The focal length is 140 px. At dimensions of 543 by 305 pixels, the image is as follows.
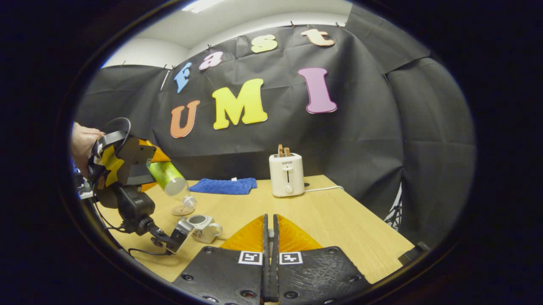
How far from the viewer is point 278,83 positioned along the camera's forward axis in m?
0.649

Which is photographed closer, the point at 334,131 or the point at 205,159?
the point at 334,131

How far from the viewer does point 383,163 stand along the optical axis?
536mm

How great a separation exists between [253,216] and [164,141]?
1110 millimetres

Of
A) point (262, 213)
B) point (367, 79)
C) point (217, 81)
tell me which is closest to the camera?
point (262, 213)

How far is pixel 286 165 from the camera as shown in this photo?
1.579 ft

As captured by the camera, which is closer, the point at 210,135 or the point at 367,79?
the point at 367,79

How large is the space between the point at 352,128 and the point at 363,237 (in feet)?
1.936

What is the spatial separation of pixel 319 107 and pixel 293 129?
18.4cm

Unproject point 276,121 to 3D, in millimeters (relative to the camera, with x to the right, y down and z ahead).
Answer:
(38, -260, 689)

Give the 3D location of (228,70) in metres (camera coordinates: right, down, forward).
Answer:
(-0.288, -0.770, 0.737)

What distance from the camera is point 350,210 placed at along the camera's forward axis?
1.049 ft

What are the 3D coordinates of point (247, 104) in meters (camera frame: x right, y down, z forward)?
(-0.128, -0.400, 0.726)

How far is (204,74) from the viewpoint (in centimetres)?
80.0

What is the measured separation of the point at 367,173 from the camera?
1.947 ft

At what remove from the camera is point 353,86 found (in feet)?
1.705

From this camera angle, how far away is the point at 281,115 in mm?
673

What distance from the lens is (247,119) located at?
739mm

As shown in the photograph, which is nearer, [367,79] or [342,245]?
[342,245]

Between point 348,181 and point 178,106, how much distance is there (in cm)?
140.2

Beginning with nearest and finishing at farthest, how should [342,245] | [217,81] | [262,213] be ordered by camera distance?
1. [342,245]
2. [262,213]
3. [217,81]

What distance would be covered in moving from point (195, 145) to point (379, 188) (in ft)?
3.856

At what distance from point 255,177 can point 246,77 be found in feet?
2.346
